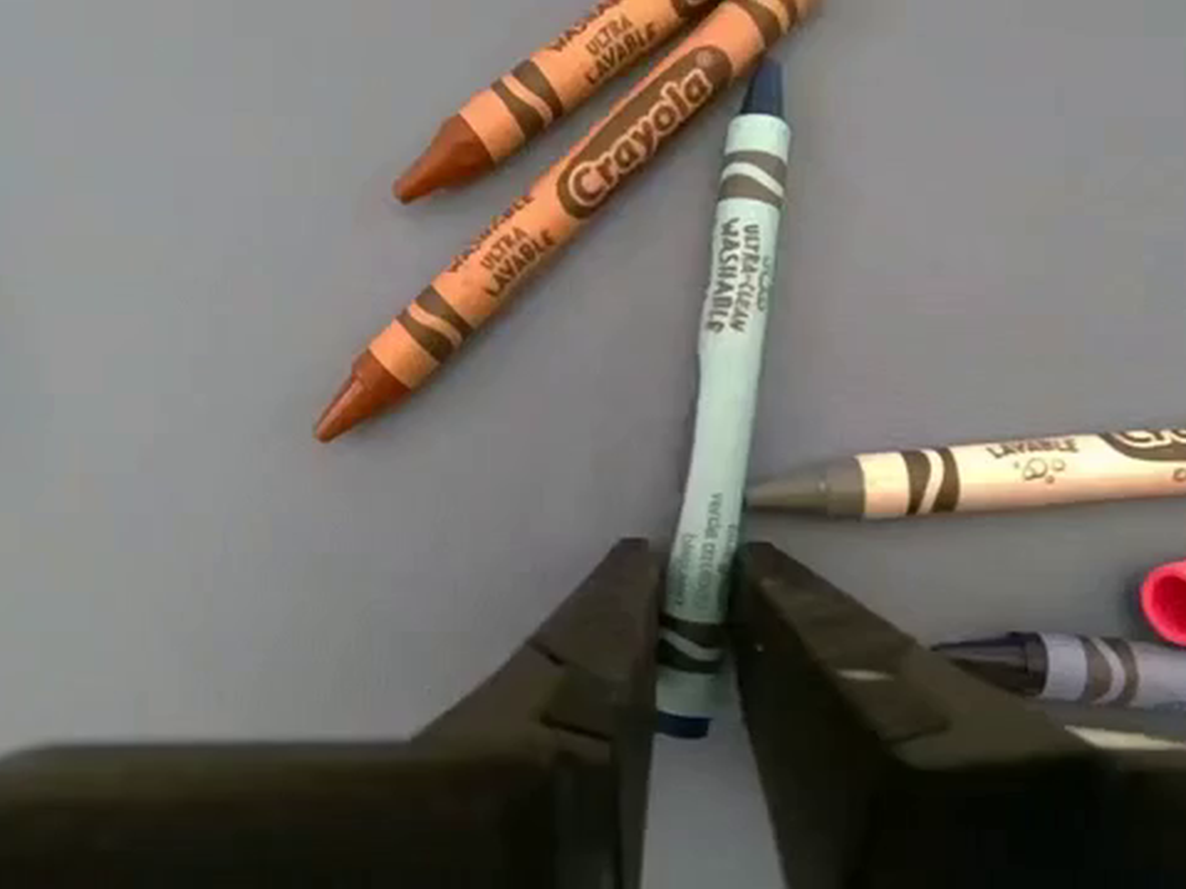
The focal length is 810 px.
how big is the blue crayon lengthwise The longest visible dimension of the blue crayon is 8.4 cm.
depth from camera for the blue crayon The camera is separated from the blue crayon by 9.9 cm.
